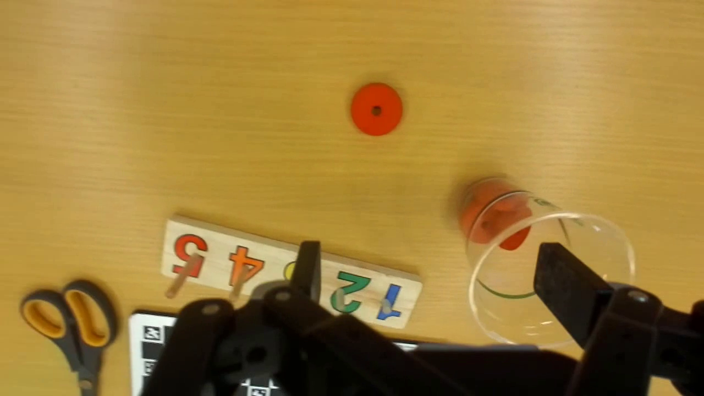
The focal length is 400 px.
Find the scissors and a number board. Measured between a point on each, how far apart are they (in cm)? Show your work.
Scissors: at (86, 358), depth ≈ 37.1 cm
Number board: at (274, 256), depth ≈ 33.3 cm
Offset in the image plane ≈ 20.6 cm
Depth offset = 37.1 - 33.3 = 3.8 cm
Straight-line distance = √(offset in the image plane² + depth offset²) = √(20.6² + 3.8²) = 20.9 cm
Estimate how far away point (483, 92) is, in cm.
28.7
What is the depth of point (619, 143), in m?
0.30
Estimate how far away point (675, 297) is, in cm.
36.6
